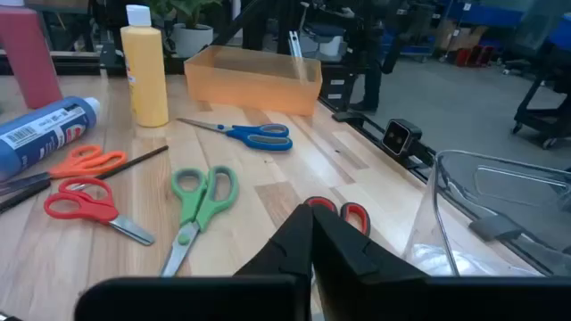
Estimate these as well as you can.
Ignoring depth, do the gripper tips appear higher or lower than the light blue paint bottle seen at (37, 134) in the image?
lower

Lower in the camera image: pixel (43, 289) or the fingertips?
pixel (43, 289)

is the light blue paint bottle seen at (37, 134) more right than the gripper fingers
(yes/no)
no

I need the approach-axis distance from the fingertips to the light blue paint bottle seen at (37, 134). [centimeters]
approx. 21.3 cm

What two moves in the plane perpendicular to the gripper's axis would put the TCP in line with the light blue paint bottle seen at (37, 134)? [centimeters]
left: 29.0 cm / down: 2.2 cm

